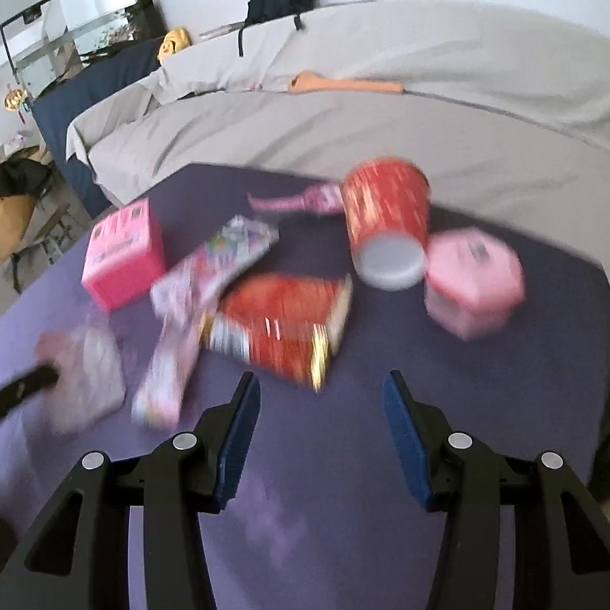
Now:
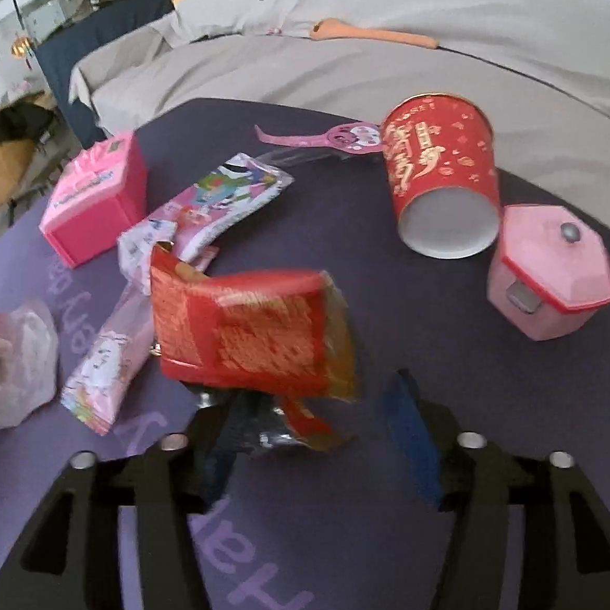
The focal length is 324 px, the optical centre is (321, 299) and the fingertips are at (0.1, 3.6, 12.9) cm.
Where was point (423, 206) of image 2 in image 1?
[369, 248]
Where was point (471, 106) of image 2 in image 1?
[404, 164]
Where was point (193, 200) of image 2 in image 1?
[206, 256]
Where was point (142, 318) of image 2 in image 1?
[180, 342]
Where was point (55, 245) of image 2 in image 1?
[94, 294]
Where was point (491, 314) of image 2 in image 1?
[429, 322]
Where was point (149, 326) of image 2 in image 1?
[187, 348]
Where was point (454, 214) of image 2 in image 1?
[392, 251]
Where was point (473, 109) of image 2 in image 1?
[405, 166]
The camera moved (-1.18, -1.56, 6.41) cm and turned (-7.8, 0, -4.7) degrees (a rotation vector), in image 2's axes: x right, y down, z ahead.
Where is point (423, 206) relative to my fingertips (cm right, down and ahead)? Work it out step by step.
Match in image 1: (369, 248)
Lens distortion: too large to triangulate
Depth ≈ 13.7 cm
Right of the camera ≈ 4.6 cm
Down from the camera ≈ -4.2 cm
Offset = (right, down, depth) - fingertips = (4.6, -4.2, 13.7) - (0.1, 3.6, 12.9) = (4.5, -7.8, 0.8) cm
Between the fingers? no
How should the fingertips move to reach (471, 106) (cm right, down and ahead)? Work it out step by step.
Match in image 1: (404, 164)
Lens distortion: too large to triangulate
Depth ≈ 15.1 cm
Right of the camera ≈ 8.9 cm
Down from the camera ≈ -11.4 cm
Offset = (right, down, depth) - fingertips = (8.9, -11.4, 15.1) - (0.1, 3.6, 12.9) = (8.8, -15.0, 2.2) cm
Between the fingers? no
